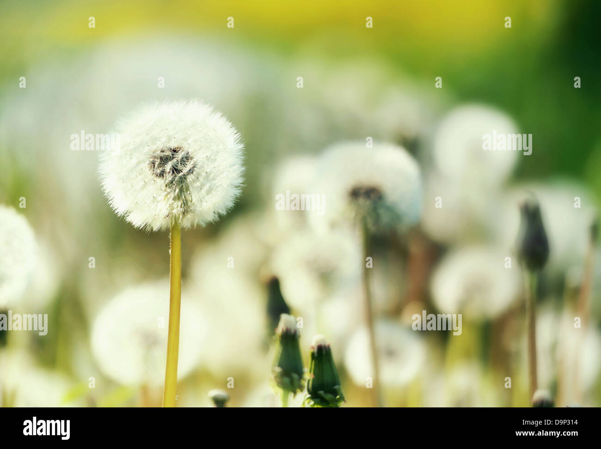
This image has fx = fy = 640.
How wide does the dark center of seed head at (171,163) measure?
Answer: Approximately 0.5 in
Ignore everything else; how wide is the white fluffy seed ball at (173,166)?
Answer: Approximately 1.8 in
Tell me the width of the green dandelion bud at (288,359) in the real world.
Answer: Approximately 0.3 in
Which of the thin flower stem at (174,318) or the dandelion stalk at (371,316) is the shorter distance from the camera?
Answer: The thin flower stem
distance the dark center of seed head at (171,163) and the dandelion stalk at (371,316)
Answer: Approximately 3.6 in
